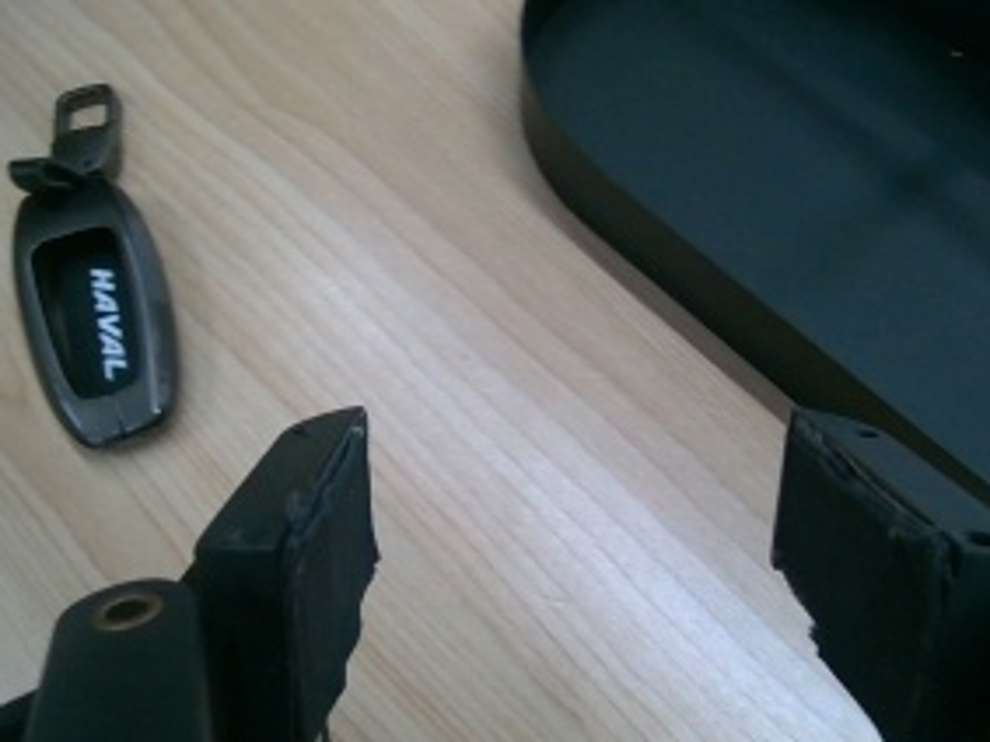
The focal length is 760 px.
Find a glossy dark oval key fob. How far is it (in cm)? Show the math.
Location: (92, 281)
Opposite edges: (18, 285), (154, 251)
Size in the image = √((154 − 18)² + (285 − 251)²) = 140 px
Actual size ≈ 3.9 cm
Distance from the camera = focal length × actual size ÷ size in the image = 760 × 3.9 ÷ 140 = 21.2 cm
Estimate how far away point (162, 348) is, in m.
0.217
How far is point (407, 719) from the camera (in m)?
0.193
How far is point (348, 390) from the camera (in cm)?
22.6
